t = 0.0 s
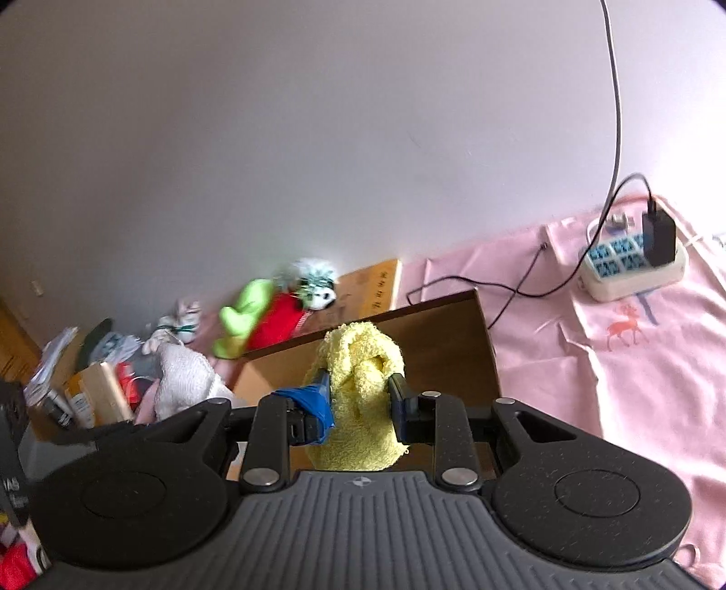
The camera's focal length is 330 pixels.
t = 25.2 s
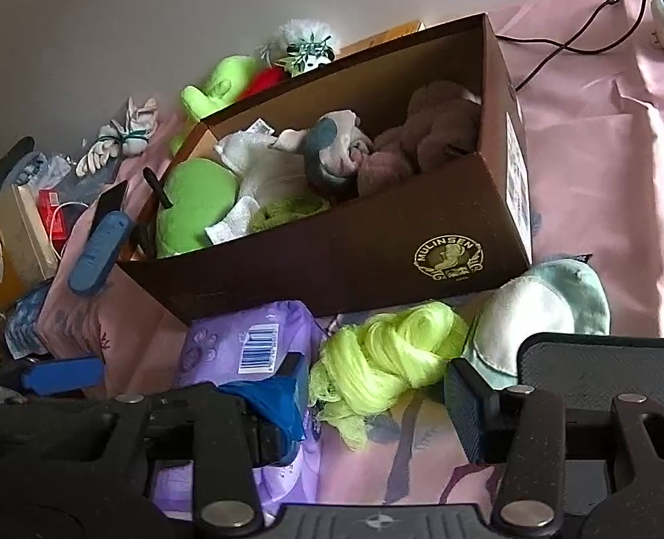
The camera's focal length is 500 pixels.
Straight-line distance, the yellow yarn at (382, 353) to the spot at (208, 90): 58.9cm.
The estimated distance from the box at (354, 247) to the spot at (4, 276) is 82.5cm.
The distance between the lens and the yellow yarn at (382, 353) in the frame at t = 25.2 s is 28.9cm.
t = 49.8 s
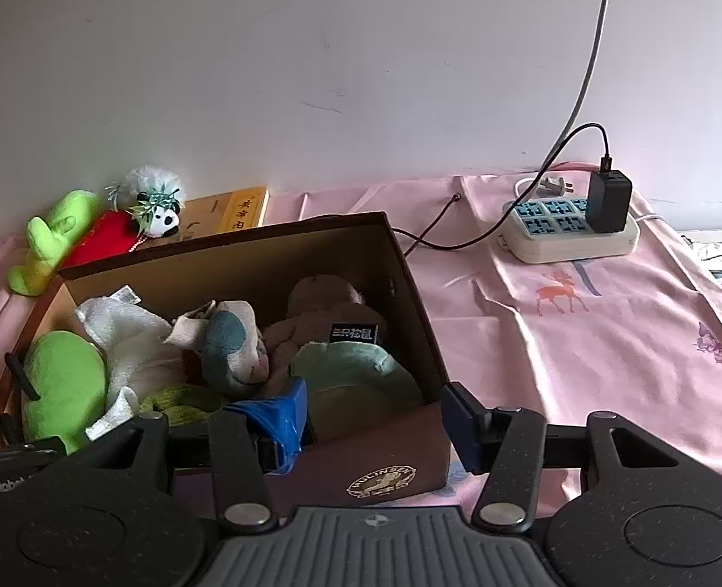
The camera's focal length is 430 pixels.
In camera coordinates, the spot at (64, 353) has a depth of 26.2cm.
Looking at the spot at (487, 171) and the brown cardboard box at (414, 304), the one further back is the spot at (487, 171).
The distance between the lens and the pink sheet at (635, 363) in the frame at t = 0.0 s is 27.8cm.
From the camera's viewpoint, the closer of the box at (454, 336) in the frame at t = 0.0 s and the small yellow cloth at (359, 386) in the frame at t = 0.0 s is the small yellow cloth.
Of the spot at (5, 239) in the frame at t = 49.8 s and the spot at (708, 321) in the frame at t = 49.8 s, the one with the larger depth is the spot at (5, 239) in the frame at t = 49.8 s.
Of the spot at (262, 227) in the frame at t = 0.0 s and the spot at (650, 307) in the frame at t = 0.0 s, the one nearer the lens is the spot at (650, 307) in the frame at t = 0.0 s.
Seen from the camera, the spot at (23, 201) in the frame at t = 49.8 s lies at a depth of 58.1cm.
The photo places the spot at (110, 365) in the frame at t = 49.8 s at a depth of 29.2cm.
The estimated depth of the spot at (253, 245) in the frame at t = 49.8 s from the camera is 36.2cm.
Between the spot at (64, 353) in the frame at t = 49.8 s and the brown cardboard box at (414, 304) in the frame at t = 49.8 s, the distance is 25.3cm.
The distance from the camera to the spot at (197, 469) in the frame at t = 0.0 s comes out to 5.4cm.
